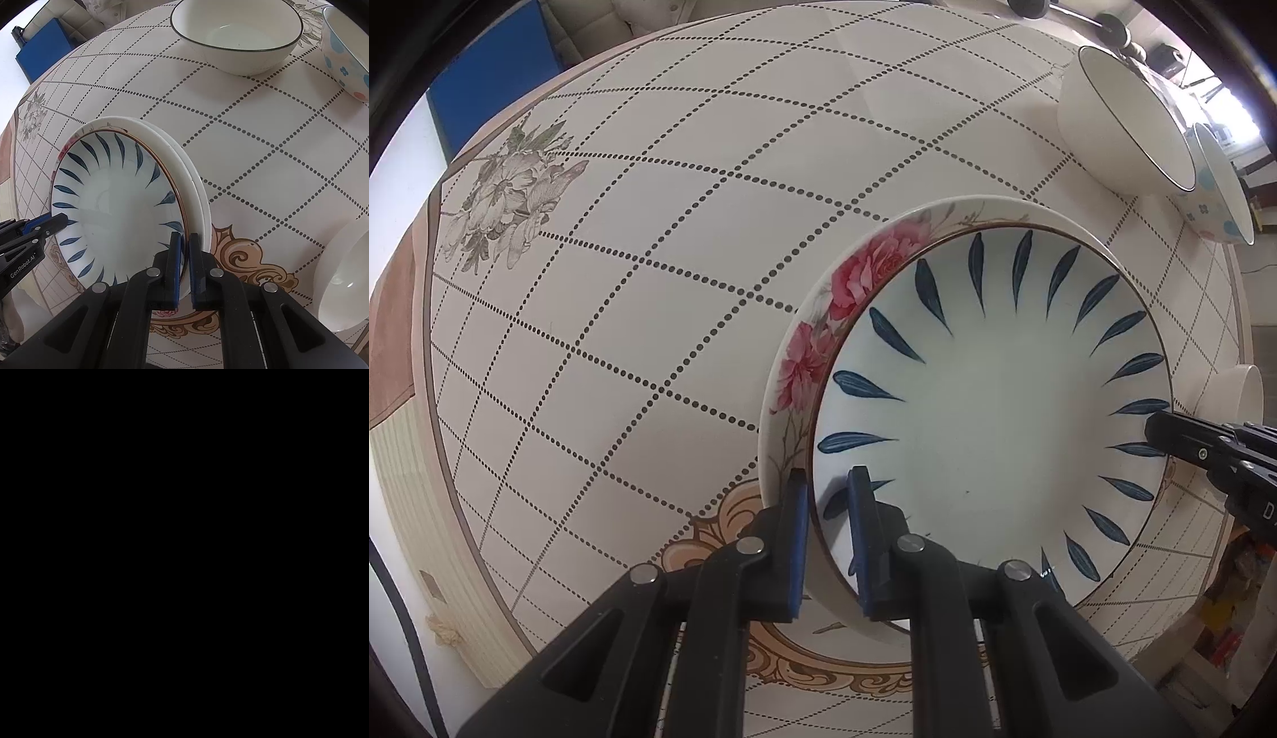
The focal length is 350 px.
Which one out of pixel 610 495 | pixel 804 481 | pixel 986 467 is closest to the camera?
pixel 804 481

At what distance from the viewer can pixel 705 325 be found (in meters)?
0.155

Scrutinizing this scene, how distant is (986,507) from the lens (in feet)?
0.459

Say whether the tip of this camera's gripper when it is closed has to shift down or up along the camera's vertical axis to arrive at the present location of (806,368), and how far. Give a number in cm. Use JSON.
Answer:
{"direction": "up", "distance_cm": 4.1}

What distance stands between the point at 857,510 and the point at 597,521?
0.166 meters

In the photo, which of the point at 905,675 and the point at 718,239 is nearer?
the point at 718,239

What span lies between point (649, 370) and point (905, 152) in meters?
0.172

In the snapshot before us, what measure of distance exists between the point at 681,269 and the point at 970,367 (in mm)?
140

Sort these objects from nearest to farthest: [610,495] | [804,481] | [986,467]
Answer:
[804,481], [986,467], [610,495]

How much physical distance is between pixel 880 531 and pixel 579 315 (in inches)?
7.17

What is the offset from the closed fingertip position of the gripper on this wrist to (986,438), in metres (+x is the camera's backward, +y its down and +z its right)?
(-0.008, -0.012, 0.070)

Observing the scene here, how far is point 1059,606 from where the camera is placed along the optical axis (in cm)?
4.8

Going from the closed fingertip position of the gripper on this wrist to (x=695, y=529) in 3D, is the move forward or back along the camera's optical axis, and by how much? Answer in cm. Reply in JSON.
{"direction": "forward", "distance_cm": 3.2}

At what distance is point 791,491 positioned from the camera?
0.342 ft

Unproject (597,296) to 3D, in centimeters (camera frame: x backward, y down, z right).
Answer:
(-15.3, -4.8, -12.2)

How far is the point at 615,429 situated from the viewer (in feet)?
0.520

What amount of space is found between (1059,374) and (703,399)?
6.62 inches

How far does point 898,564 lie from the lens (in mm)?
71

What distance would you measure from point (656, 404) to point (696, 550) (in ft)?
0.266

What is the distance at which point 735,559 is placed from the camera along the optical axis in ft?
0.234

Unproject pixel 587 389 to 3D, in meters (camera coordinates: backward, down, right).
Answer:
(-0.157, 0.002, -0.128)

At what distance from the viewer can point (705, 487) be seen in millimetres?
161

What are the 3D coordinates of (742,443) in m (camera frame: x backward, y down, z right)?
(-0.160, 0.027, -0.040)

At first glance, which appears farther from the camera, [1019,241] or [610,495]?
[610,495]

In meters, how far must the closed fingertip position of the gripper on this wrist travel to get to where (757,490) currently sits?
0.048

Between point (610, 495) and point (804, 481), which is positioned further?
point (610, 495)

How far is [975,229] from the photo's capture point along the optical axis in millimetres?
108
